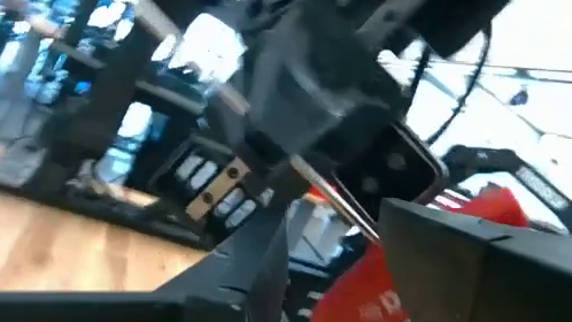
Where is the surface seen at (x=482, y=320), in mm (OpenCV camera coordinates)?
(30, 24, 55)

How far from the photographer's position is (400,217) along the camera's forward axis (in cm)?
8.8

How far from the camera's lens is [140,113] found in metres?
1.161

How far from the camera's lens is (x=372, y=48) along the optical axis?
160 mm

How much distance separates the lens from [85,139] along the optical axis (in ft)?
1.877

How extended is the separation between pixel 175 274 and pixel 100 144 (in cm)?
23.0

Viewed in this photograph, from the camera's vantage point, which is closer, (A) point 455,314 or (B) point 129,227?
(A) point 455,314

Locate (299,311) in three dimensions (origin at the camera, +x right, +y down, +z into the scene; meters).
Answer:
(0.028, 0.312, 0.781)

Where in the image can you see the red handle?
(363, 291)

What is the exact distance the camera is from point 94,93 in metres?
0.552

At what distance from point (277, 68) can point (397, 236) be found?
0.281ft

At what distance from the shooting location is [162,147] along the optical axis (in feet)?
3.876

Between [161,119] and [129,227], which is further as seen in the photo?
[161,119]

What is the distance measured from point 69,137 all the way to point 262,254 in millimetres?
589

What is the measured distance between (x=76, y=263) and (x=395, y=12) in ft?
1.614

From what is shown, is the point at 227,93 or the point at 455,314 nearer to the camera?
the point at 455,314

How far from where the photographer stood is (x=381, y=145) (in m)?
0.197

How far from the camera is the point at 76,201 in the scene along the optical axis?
59.9cm
